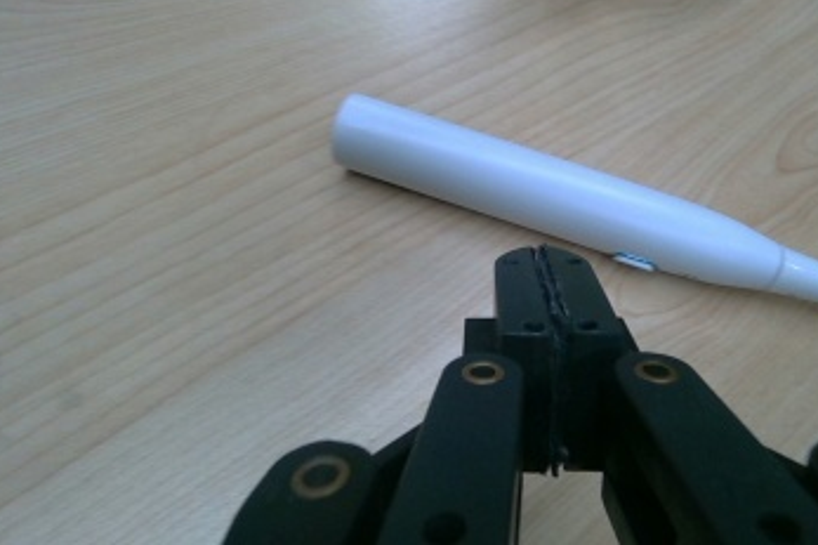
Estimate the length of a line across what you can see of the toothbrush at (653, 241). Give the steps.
True size ~ 2.5 cm
Opposite edges: (645, 268), (669, 194)
Size in pixels = sqrt((669 - 645)**2 + (268 - 194)**2) = 78 px
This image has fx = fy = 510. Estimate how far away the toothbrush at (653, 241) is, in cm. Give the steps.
Depth = focal length * true size / size in pixels = 510 * 2.5 / 78 = 16.3 cm
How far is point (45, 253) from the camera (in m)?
0.154
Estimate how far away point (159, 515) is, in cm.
12.5
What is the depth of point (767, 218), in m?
0.192
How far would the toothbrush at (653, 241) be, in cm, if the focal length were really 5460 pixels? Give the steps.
Depth = focal length * true size / size in pixels = 5460 * 2.5 / 78 = 175.0 cm
